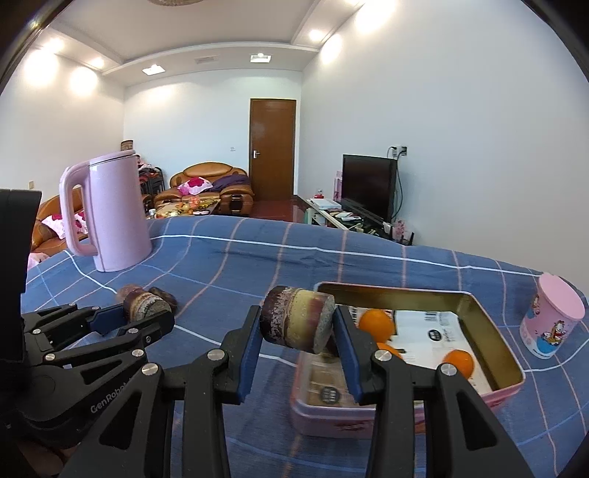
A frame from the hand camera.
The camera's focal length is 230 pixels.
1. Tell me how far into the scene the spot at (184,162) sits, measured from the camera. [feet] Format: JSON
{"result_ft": 12.0}
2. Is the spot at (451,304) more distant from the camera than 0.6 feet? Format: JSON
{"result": true}
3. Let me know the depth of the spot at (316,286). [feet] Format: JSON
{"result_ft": 0.8}
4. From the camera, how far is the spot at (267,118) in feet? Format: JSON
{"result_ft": 12.3}
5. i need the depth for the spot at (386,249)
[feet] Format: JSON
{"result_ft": 1.0}
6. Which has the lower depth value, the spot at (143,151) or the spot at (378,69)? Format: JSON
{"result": "spot at (378,69)"}
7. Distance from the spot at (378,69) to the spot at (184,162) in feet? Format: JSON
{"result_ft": 11.9}
